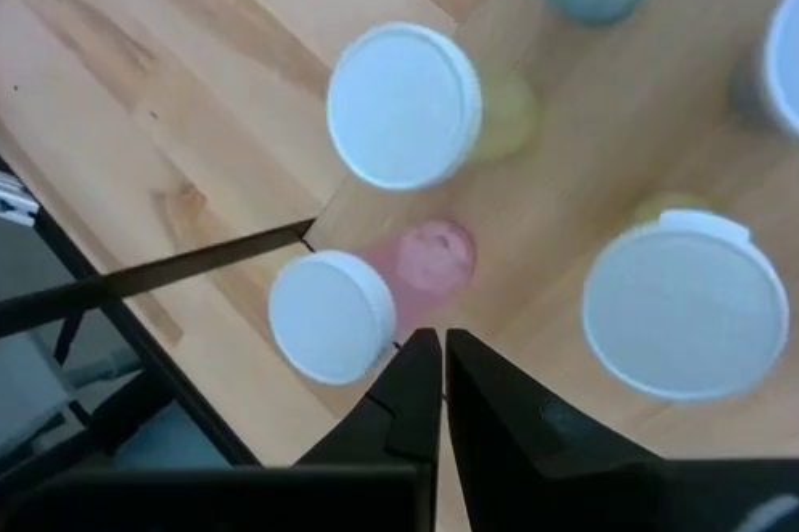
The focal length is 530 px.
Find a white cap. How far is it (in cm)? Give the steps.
Position in the image: (405, 95)
Endpoints: (405, 23), (405, 188)
Size in pixels = 188 - 23 = 165 px
Actual size ≈ 2.6 cm
Distance from the camera = focal length * actual size / size in pixels = 530 * 2.6 / 165 = 8.4 cm
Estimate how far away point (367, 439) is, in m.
0.06
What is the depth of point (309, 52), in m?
0.21
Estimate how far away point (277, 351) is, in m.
0.26
